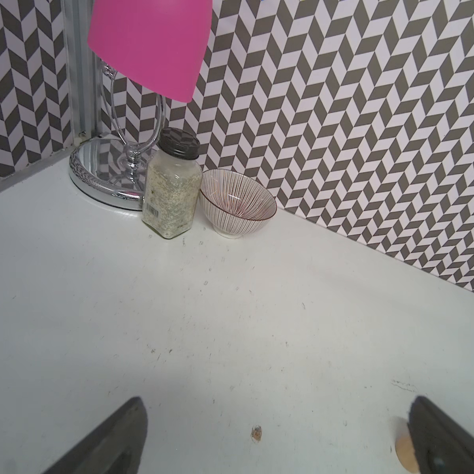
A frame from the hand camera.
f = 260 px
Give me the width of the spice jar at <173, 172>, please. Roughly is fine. roughly 2 inches
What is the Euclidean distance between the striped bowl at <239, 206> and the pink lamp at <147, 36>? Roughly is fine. roughly 10 inches
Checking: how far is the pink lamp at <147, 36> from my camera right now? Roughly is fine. roughly 7 inches
